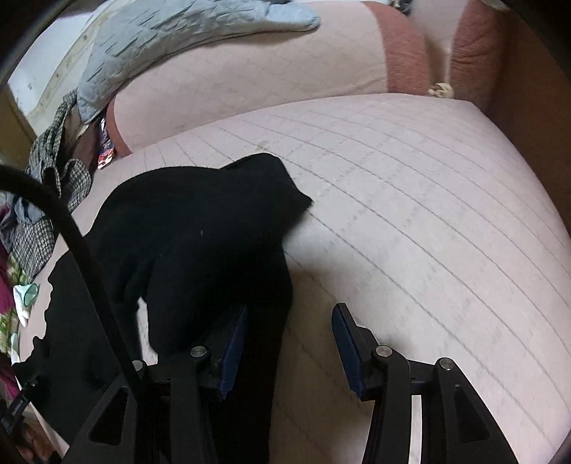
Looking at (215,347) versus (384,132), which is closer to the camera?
(215,347)

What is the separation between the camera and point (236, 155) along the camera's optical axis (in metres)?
0.240

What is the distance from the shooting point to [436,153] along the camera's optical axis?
175mm

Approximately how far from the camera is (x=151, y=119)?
0.364 metres

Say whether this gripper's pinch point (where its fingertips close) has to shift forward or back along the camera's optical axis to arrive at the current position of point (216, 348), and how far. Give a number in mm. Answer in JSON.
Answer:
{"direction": "back", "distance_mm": 50}

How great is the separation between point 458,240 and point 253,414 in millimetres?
182

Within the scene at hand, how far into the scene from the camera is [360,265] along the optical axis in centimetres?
13.9

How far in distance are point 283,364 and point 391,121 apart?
28.6 centimetres

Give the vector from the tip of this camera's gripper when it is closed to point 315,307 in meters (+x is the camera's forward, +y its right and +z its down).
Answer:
(0.003, 0.017, -0.002)

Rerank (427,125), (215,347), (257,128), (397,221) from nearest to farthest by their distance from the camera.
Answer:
(215,347) < (397,221) < (427,125) < (257,128)

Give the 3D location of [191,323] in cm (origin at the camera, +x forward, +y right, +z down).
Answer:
(10.1, -4.8, 3.7)

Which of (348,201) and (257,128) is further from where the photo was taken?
(257,128)

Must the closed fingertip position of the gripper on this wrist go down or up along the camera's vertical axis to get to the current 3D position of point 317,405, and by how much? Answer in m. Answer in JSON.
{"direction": "down", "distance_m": 0.050}

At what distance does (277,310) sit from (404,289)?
0.082 metres

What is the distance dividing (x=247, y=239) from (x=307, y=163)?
0.120 meters

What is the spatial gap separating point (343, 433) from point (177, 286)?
12.3cm

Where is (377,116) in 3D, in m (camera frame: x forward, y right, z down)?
(0.230, 0.120, -0.179)

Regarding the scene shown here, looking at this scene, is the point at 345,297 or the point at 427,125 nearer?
the point at 345,297

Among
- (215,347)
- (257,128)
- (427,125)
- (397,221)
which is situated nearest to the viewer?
(215,347)

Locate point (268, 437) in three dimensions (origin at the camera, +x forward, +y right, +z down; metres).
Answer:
(0.093, -0.010, 0.107)

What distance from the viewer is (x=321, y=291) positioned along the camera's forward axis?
0.447ft

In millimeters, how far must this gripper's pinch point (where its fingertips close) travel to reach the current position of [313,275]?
31

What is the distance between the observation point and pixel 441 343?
100 millimetres

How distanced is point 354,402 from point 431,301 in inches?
3.05

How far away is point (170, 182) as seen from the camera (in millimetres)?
145

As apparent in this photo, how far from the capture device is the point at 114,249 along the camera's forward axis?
0.150 metres

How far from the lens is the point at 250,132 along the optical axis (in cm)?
26.8
